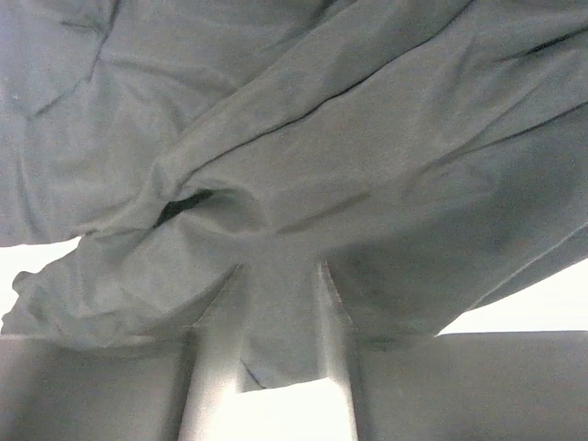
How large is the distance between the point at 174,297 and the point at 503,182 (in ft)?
0.745

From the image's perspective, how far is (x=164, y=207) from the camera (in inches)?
10.06

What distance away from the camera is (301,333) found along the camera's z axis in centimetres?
23.1

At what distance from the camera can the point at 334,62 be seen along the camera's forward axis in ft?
0.511

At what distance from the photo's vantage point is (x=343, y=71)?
0.155 metres

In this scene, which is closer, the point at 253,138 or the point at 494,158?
the point at 494,158

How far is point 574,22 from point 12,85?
1.654ft

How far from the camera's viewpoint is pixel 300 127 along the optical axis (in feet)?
0.553

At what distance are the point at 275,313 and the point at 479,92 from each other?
17.2 centimetres

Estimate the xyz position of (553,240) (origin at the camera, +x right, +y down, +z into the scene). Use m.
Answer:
(0.108, 0.010, 0.148)

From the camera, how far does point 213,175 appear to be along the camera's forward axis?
7.97 inches

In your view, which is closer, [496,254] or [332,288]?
[332,288]

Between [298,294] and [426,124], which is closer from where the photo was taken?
[426,124]

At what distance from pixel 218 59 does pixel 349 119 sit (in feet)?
0.357

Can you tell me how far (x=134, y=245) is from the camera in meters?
0.302

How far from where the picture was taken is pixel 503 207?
15.6cm

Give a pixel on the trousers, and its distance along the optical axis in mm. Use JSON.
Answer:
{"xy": [322, 138], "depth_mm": 162}

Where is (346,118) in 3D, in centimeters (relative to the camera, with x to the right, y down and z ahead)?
(2.2, -4.2, 15.4)
